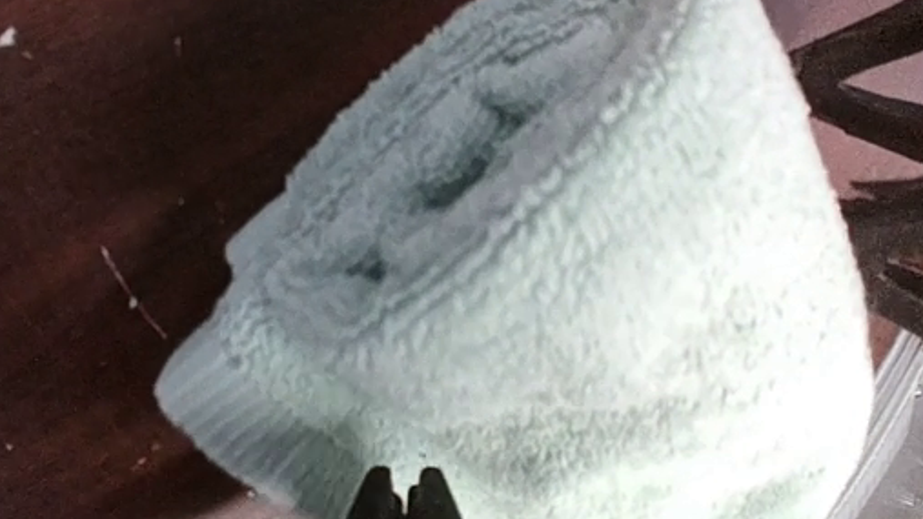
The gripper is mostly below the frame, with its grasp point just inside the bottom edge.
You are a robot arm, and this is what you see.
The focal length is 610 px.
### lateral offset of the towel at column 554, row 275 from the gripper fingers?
1.7 cm right

